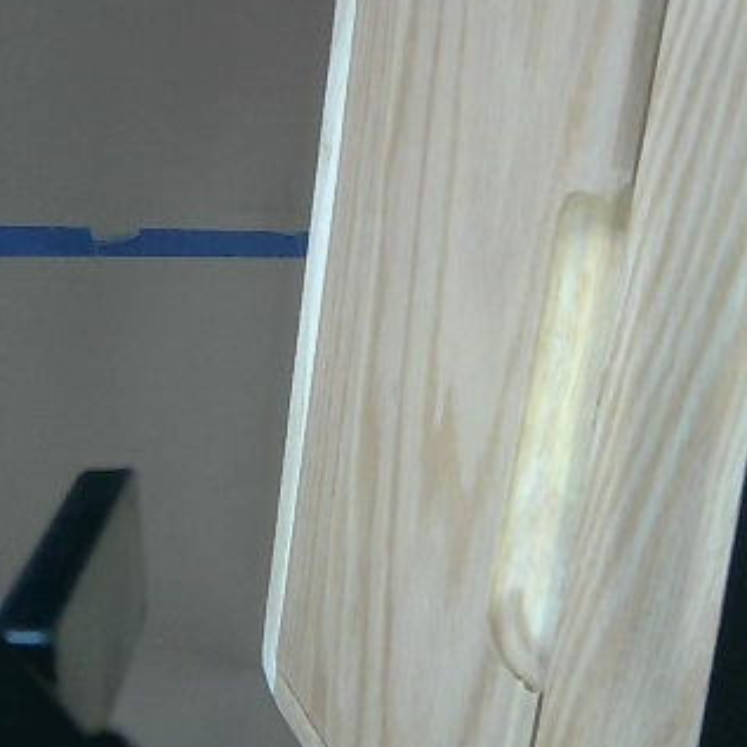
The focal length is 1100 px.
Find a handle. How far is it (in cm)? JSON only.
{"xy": [550, 477], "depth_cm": 25.6}
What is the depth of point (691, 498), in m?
0.215
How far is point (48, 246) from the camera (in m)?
0.357
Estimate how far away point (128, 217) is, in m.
0.366
